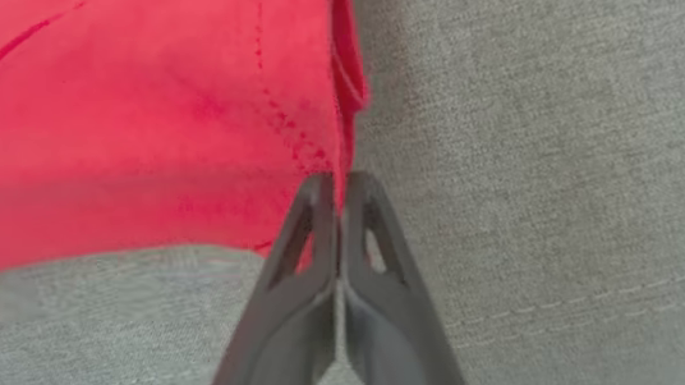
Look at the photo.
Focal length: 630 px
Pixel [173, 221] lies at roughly 6.7 inches from the camera.
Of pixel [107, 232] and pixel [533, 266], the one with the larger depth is pixel [107, 232].
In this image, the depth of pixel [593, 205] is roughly 5.7 inches.
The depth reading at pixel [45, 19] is 6.7 inches.
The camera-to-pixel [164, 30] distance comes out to 6.1 inches.
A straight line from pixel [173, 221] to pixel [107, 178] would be 0.8 inches long.
